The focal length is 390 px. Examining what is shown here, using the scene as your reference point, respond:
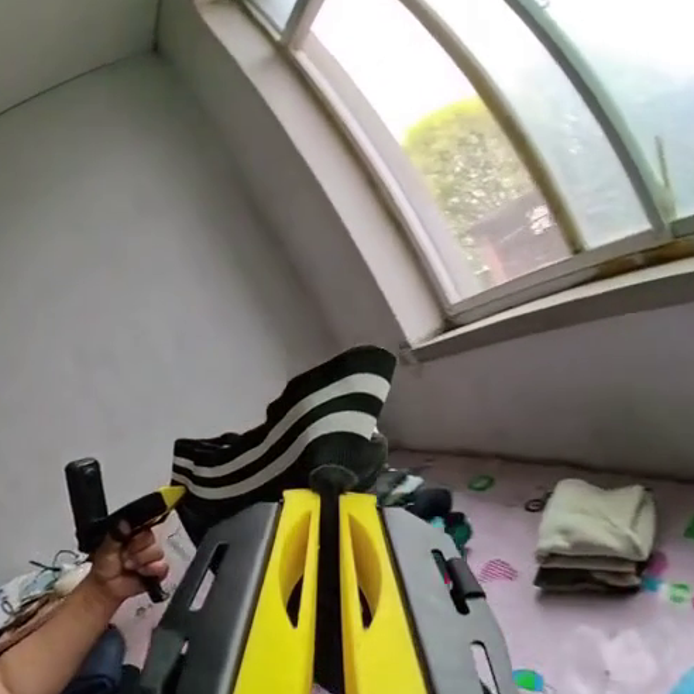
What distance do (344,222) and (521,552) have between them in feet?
4.323

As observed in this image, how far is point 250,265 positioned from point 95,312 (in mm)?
779

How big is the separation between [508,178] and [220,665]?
1.521 meters

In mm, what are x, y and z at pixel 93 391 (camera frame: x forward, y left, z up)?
(1594, 1142, -129)

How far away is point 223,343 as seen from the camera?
1.892m

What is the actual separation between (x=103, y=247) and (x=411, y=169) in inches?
55.88

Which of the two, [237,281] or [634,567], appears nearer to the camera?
[634,567]

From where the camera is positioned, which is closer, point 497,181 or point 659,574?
point 659,574

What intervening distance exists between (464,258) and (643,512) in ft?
4.141

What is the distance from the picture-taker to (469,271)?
1.587 m

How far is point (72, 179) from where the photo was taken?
68.13 inches

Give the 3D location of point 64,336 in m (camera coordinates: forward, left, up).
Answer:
(1.584, 1.277, 0.139)

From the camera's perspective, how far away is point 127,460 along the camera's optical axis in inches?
62.68

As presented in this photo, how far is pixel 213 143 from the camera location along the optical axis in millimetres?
2040

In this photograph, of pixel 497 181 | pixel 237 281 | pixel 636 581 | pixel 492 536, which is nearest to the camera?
pixel 636 581

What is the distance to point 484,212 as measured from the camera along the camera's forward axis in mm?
1463

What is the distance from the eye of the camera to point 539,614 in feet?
1.712

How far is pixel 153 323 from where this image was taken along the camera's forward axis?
1.769 m

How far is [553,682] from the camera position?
0.376m

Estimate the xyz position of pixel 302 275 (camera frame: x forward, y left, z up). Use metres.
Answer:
(2.058, 0.222, 0.368)

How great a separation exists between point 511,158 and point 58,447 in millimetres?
2108

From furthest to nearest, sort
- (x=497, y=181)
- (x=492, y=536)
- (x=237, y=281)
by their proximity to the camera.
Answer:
(x=237, y=281) > (x=497, y=181) > (x=492, y=536)

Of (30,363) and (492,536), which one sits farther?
(30,363)
